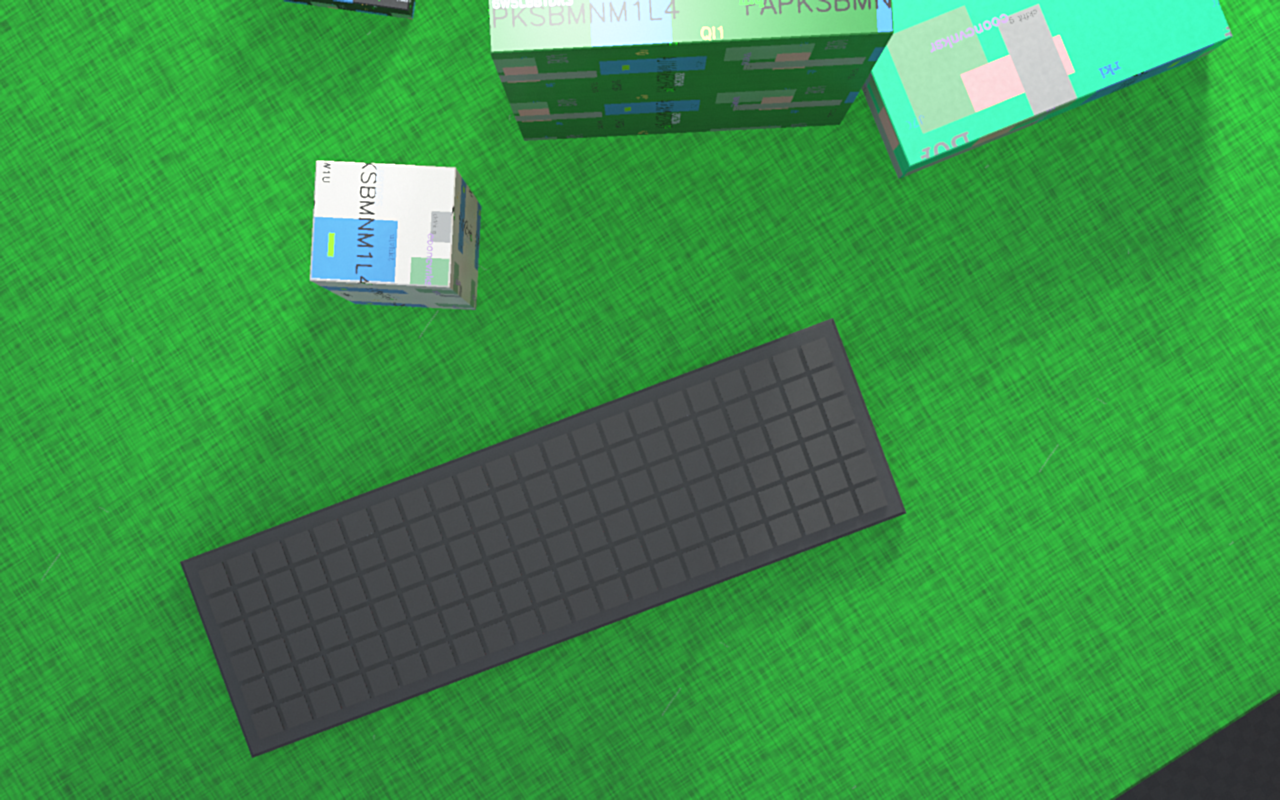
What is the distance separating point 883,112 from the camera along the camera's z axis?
1371mm

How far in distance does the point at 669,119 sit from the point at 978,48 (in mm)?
191

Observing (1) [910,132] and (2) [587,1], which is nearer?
(2) [587,1]

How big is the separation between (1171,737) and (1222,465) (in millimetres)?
173

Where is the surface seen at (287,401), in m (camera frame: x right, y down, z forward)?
(-0.221, 0.001, 1.414)

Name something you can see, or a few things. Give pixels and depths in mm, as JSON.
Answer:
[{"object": "box", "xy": [682, 63], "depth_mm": 1164}]

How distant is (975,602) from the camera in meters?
1.410

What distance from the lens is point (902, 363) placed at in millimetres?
1414

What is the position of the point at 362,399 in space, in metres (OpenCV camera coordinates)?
(-0.174, 0.000, 1.414)

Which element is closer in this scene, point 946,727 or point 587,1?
point 587,1

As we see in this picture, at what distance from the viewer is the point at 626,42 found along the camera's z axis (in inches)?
43.57

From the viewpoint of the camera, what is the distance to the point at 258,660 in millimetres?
1394

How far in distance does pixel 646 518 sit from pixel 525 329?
14.2 cm

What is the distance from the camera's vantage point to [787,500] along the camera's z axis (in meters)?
1.395

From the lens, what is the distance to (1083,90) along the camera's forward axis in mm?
1356

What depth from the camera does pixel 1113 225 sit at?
1.415 meters

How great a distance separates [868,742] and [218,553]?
16.61 inches
